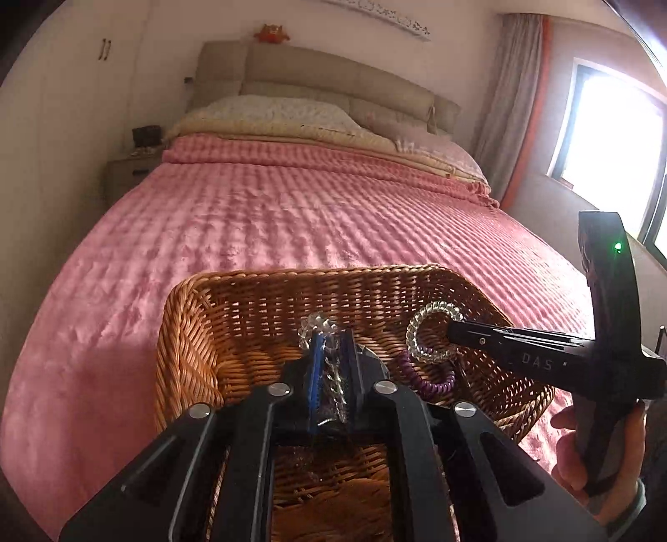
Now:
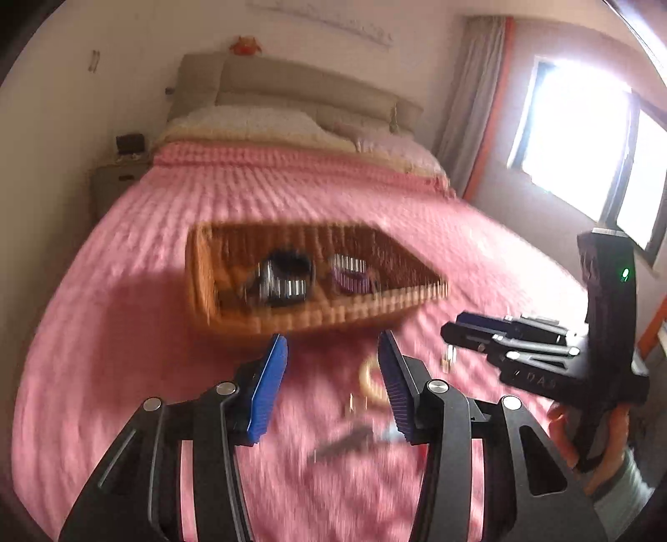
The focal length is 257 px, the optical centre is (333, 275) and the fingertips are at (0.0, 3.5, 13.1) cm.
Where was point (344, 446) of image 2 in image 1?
out of view
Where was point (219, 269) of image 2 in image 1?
[225, 356]
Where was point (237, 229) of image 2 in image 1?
[252, 283]
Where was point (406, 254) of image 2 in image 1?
[491, 311]
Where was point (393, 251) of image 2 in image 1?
[478, 308]
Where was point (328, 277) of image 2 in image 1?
[398, 360]
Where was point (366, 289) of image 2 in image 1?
[453, 384]
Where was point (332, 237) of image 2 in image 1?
[399, 288]
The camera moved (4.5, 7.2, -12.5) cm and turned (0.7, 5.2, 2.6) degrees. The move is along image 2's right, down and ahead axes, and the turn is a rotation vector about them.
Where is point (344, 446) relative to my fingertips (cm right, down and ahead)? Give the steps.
In image 1: out of view, so can't triangulate
Estimated depth ≈ 16.8 cm
Right of the camera ≈ 0.9 cm
Down from the camera ≈ 13.3 cm
From the fingertips = (right, down, depth) - fingertips = (0.9, 13.3, 16.8) - (0.0, 3.5, 13.1) = (0.9, 9.8, 3.7) cm
Between the fingers? no
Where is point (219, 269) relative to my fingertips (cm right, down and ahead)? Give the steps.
In image 1: (225, 356)
Lens distortion: significant, but it mostly cancels in the depth
Corrected for the turn = (225, 356) rotated by (-0.7, -5.2, -2.6) degrees = (200, 369)
Parallax in y = 369 - 269 = 100 px
Pixels from centre = 369 - 275 = 94 px
Depth = (focal length * move down - pixels from centre * move ahead) / parallax = (257 * 7.2 - 94 * (-12.5)) / 100 = (1850.4 - (-1175)) / 100 = 3025.4 / 100 = 30.3 cm
Right of the camera ≈ -14.4 cm
Down from the camera ≈ -0.7 cm
From the fingertips = (right, down, depth) - fingertips = (-14.4, -0.7, 30.3) - (0.0, 3.5, 13.1) = (-14.4, -4.2, 17.2) cm
Between the fingers? no
